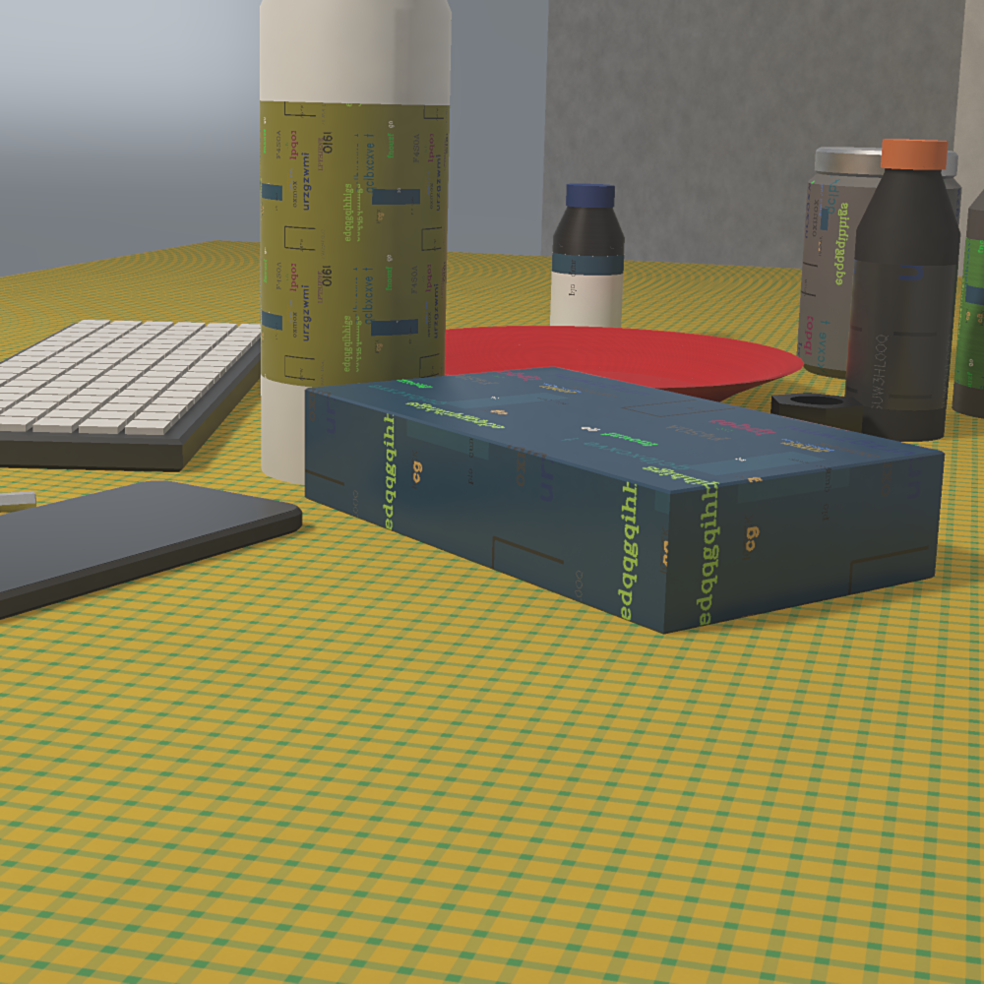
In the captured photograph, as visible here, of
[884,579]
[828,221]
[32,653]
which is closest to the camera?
[32,653]

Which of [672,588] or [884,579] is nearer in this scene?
[672,588]

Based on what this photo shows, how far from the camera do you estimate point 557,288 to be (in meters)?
1.083

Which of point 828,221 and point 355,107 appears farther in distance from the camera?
point 828,221

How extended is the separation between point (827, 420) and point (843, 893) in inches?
18.28

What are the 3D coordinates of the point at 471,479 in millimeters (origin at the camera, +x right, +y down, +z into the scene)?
(-7, -4, 589)

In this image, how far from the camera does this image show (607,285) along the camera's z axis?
1.076 metres

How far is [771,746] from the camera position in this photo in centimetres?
43.1

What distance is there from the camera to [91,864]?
356 millimetres

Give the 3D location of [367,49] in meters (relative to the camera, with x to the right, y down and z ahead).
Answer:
(-0.047, -0.167, 0.665)

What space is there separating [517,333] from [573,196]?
10.6 centimetres

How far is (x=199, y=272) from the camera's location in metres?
1.518

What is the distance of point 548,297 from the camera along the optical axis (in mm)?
1392

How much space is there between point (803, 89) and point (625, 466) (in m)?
5.124

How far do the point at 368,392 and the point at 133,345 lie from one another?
0.328 m

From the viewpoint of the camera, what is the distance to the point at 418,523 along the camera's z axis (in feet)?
2.027

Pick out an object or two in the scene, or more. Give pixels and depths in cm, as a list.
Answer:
- box (627,491): 52.4 cm
- keyboard (123,394): 80.4 cm

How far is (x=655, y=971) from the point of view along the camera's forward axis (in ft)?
1.044
